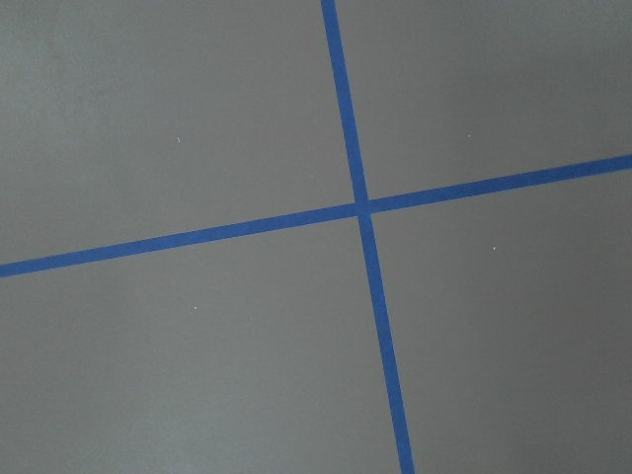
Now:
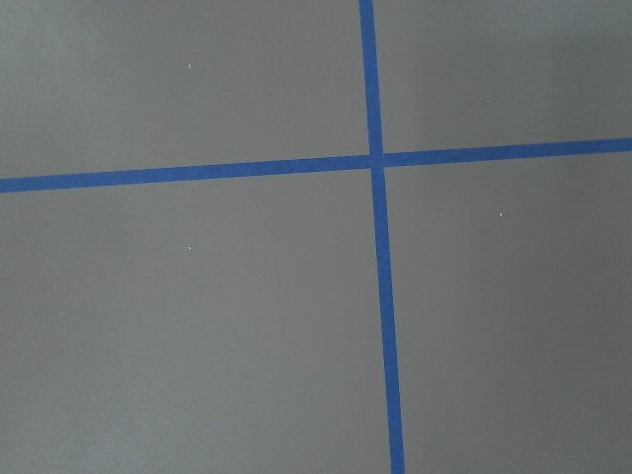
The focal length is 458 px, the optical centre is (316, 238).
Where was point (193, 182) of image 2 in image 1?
[191, 246]
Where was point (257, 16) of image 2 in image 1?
[234, 84]
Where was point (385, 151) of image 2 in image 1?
[370, 198]
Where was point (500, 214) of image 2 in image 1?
[493, 248]
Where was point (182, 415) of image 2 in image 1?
[203, 462]
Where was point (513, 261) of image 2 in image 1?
[513, 293]
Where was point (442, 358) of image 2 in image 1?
[448, 396]
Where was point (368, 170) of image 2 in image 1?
[355, 218]
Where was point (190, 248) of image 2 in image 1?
[195, 307]
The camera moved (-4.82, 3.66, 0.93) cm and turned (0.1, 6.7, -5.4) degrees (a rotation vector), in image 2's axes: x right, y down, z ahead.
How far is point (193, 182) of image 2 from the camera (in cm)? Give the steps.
Same point in image 1: (191, 246)
Lens distortion: small
Corrected for the turn = (191, 246) rotated by (-0.1, -6.7, 5.4) degrees = (131, 232)
Parallax in x = 131 - 193 = -62 px
Pixels from centre = 131 - 316 = -185 px
Depth = (focal length · move right - pixels from centre · move ahead) / parallax = (458 · (-4.82) - (-185) · 0.93) / (-62) = (-2207.56 - (-172.05)) / (-62) = -2035.51 / (-62) = 32.8 cm
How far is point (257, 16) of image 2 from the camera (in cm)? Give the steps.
Same point in image 1: (234, 84)
Lens distortion: small
Corrected for the turn = (234, 84) rotated by (-0.1, -6.7, 5.4) degrees = (193, 71)
Parallax in x = 193 - 257 = -64 px
Pixels from centre = 193 - 316 = -123 px
Depth = (focal length · move right - pixels from centre · move ahead) / parallax = (458 · (-4.82) - (-123) · 0.93) / (-64) = (-2207.56 - (-114.39)) / (-64) = -2093.17 / (-64) = 32.7 cm
